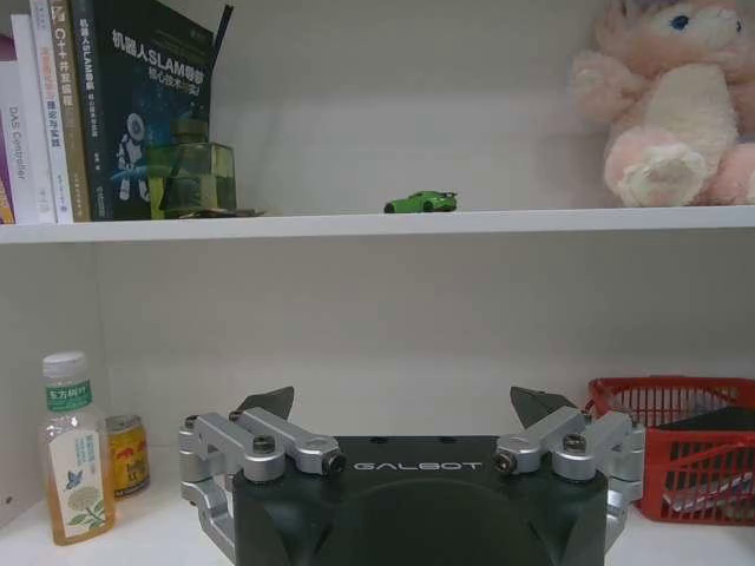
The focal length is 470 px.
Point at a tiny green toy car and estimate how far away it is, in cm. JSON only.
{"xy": [428, 201], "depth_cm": 47.1}
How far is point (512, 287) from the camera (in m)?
0.65
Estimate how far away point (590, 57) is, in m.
0.50
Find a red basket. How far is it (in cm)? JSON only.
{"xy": [698, 472], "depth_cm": 48.6}
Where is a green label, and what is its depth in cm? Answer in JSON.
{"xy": [64, 397], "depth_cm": 49.0}
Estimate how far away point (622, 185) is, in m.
0.43
